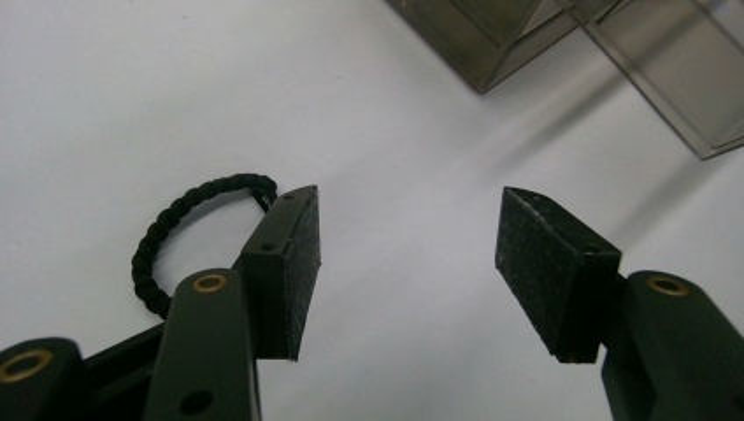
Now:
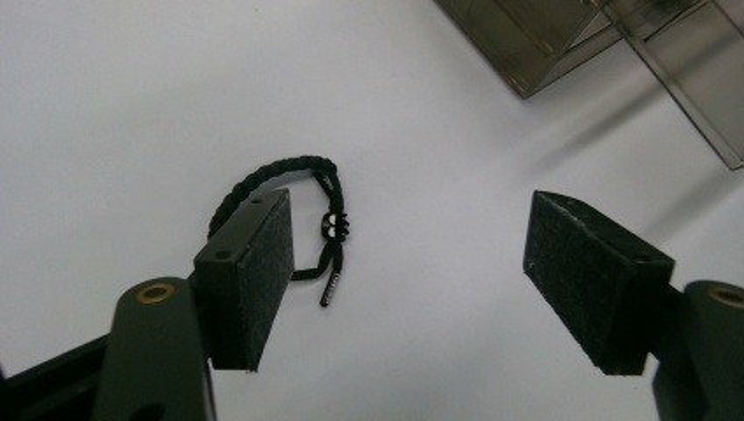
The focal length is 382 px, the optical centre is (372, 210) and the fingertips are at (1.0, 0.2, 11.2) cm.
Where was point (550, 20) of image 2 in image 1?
[497, 6]
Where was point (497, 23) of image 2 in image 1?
[446, 15]
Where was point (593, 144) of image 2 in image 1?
[559, 139]
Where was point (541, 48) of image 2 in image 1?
[491, 38]
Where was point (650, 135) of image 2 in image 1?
[616, 127]
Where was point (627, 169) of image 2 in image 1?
[596, 163]
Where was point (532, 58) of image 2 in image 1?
[484, 50]
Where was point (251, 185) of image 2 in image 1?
[179, 211]
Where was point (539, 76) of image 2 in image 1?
[494, 68]
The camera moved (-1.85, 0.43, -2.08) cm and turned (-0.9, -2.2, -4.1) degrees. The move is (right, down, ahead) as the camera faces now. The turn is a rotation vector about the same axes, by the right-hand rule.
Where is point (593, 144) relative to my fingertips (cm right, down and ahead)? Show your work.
Match in image 1: (559, 139)
Lens distortion: small, but the point shifts too little to triangulate reliably
Depth by eye ≈ 23.3 cm
Right of the camera = (x - centre x) × depth / focal length = (593 - 372) × 23.3 / 382 = 13.5 cm
Down from the camera = (y - centre y) × depth / focal length = (144 - 210) × 23.3 / 382 = -4.0 cm
From the fingertips = (right, down, depth) - fingertips = (13.5, -4.0, 23.3) - (1.0, 0.2, 11.2) = (12.5, -4.2, 12.1) cm
If I closed now, would that point be between the fingertips? no
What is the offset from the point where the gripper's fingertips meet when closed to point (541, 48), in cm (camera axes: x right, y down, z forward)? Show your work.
Match in image 1: (491, 38)
Lens distortion: small
Without the rotation = (491, 38) rotated by (0.9, 2.2, 4.1) degrees = (521, 38)
Parallax in x = 521 - 541 = -20 px
Pixels from centre = 521 - 372 = 149 px
Depth = (focal length × move right - pixels from centre × move ahead) / parallax = (382 × (-1.85) - 149 × (-2.08)) / (-20) = (-706.7 - (-309.92)) / (-20) = -396.78 / (-20) = 19.8 cm
Right of the camera ≈ 8.9 cm
Down from the camera ≈ -8.6 cm
From the fingertips = (right, down, depth) - fingertips = (8.9, -8.6, 19.8) - (1.0, 0.2, 11.2) = (7.9, -8.8, 8.6) cm
If I closed now, would that point be between the fingertips? no
